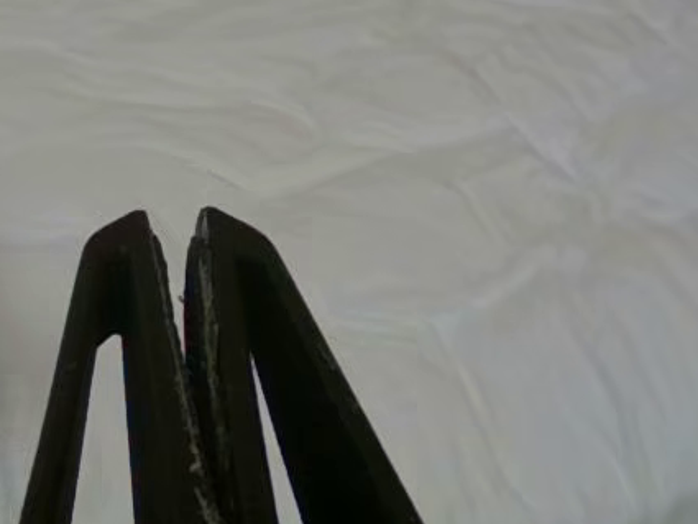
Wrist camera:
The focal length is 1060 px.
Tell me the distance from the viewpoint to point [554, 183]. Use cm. Around 80cm
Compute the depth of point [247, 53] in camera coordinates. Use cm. Around 92cm
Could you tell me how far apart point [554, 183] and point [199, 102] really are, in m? Around 0.28m
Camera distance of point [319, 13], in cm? Around 96cm
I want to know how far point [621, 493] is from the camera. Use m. Around 0.65m
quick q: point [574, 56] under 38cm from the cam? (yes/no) No
